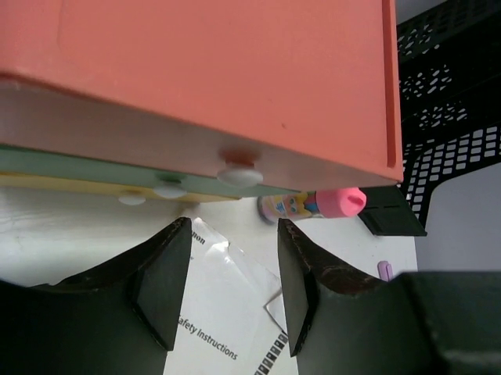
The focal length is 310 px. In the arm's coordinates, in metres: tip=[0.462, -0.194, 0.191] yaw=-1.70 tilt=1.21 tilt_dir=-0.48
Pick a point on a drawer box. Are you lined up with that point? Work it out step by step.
Drawer box: pixel (190, 86)
Where the gripper would land, going straight down: (111, 235)
Gap right in the image ≈ -0.053 m, ignoring height (the point only appears right of the landing spot because of the viewpoint)
Gap up in the image ≈ 0.034 m
Image right, in the arm's axes = (cos(yaw), sin(yaw)) = (cos(-1.70), sin(-1.70)) = (-0.129, -0.992)
Image up, in the arm's axes = (-sin(yaw), cos(yaw)) = (0.992, -0.129)
Move = gap right * image right + gap up * image up = -0.053 * (-0.129, -0.992) + 0.034 * (0.992, -0.129) = (0.041, 0.048) m
Goal = tip + move = (0.462, -0.194) + (0.041, 0.048) = (0.503, -0.146) m
Length of the move = sqrt(0.041^2 + 0.048^2) = 0.063 m
Lined up (within 0.02 m)? 0.063 >= 0.02, so no
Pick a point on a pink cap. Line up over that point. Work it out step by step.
Pink cap: pixel (343, 202)
Where the gripper would land, going straight down: (111, 235)
Gap right in the image ≈ 0.181 m
Gap up in the image ≈ 0.034 m
Image right, in the arm's axes = (cos(yaw), sin(yaw)) = (cos(-1.70), sin(-1.70)) = (-0.129, -0.992)
Image up, in the arm's axes = (-sin(yaw), cos(yaw)) = (0.992, -0.129)
Move = gap right * image right + gap up * image up = 0.181 * (-0.129, -0.992) + 0.034 * (0.992, -0.129) = (0.010, -0.184) m
Goal = tip + move = (0.462, -0.194) + (0.010, -0.184) = (0.472, -0.378) m
Length of the move = sqrt(0.010^2 + (-0.184)^2) = 0.184 m
Lined up already (within 0.02 m)? 0.184 >= 0.02, so no
